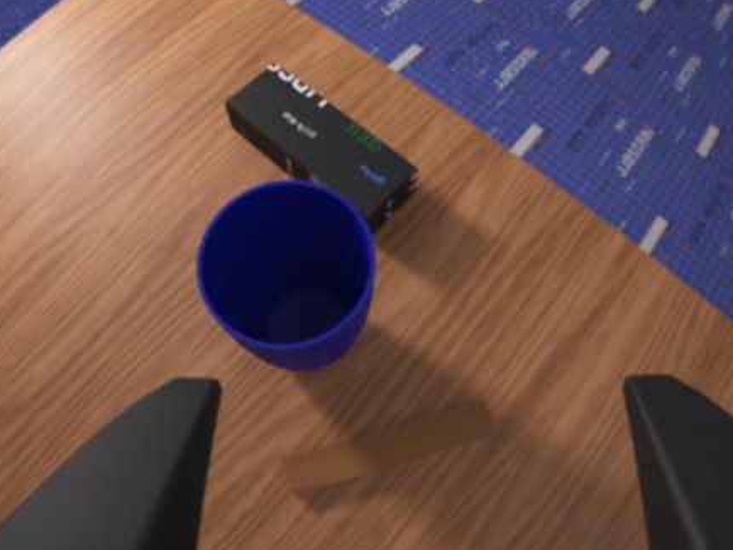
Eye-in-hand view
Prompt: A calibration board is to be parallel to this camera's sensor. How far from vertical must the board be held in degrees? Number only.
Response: 70

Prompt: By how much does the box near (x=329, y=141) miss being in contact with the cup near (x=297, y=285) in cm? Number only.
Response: 3.3

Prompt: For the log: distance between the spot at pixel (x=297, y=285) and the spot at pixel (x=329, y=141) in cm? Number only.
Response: 8.5

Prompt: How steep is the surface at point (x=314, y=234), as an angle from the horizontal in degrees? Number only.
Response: 85

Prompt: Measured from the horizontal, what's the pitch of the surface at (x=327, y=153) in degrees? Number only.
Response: 0

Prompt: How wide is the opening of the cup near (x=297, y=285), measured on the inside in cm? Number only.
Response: 6.8

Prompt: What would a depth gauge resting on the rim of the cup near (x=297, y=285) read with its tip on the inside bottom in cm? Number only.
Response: 9.8

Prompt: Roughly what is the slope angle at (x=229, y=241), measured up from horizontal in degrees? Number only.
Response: 88

